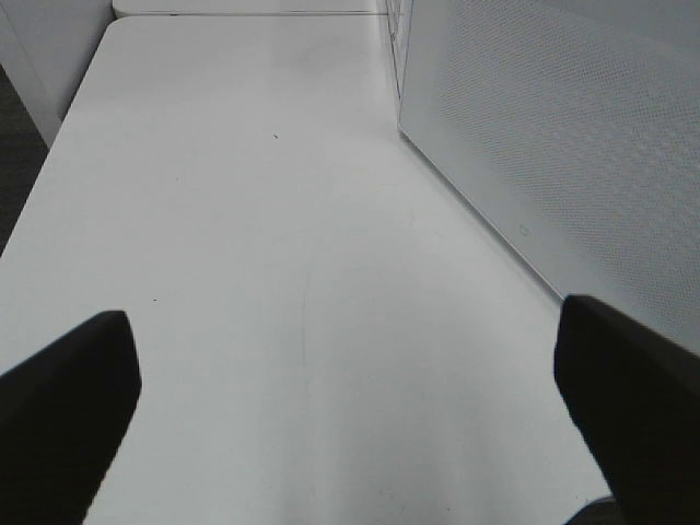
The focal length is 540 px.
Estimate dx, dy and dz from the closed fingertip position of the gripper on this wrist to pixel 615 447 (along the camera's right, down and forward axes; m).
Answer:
(0.050, 0.007, -0.019)

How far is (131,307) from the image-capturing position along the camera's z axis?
1.381 ft

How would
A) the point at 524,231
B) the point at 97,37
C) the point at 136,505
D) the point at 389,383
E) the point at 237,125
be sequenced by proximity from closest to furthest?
1. the point at 136,505
2. the point at 389,383
3. the point at 524,231
4. the point at 237,125
5. the point at 97,37

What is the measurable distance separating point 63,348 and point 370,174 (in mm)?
434

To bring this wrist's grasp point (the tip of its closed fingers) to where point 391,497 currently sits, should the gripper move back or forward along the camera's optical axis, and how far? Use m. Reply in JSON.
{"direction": "forward", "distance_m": 0.216}

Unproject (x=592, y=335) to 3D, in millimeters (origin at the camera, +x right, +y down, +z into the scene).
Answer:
(48, 19, 107)

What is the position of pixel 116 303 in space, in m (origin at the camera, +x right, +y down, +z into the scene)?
(-0.180, 0.051, 0.423)

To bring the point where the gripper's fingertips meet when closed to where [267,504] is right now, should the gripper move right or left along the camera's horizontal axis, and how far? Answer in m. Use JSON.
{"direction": "left", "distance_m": 0.049}

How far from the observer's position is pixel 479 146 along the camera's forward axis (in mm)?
436

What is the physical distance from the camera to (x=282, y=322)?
41.4cm

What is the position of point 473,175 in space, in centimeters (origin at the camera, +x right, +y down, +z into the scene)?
(10.7, -5.4, 46.1)

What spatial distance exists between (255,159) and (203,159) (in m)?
0.05

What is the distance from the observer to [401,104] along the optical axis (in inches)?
20.62

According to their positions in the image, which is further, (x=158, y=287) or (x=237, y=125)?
(x=237, y=125)

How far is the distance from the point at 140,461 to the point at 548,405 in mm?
274

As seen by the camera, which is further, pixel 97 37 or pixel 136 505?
pixel 97 37

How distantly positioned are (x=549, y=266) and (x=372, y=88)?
297mm

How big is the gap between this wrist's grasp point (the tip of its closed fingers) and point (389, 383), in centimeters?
27.4

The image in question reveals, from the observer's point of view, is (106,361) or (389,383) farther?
(389,383)

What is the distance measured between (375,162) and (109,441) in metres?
0.44

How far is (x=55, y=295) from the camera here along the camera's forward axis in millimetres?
427

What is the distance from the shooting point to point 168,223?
47.6 centimetres

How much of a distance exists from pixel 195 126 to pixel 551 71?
360 mm

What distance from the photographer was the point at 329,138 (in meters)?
0.55

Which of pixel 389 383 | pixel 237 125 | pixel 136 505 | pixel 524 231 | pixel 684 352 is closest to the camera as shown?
pixel 684 352

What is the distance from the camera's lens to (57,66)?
0.56m

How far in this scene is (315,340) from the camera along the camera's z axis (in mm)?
405
